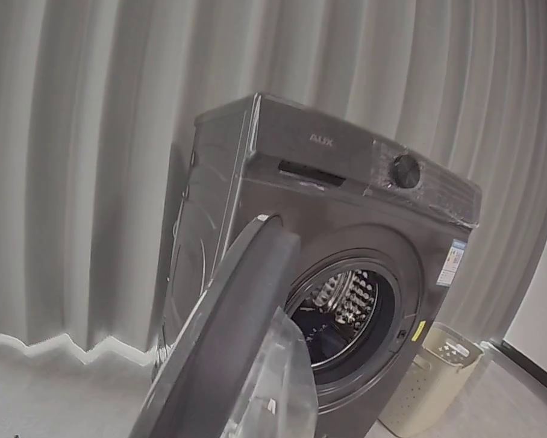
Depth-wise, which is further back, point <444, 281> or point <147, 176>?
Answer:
point <147, 176>
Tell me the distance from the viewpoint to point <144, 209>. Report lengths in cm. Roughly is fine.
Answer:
89
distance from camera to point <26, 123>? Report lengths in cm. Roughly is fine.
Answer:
66
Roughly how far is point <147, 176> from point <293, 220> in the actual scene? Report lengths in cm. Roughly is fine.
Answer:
55
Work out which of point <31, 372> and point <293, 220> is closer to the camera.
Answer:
point <293, 220>
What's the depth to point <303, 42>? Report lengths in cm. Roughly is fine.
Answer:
99
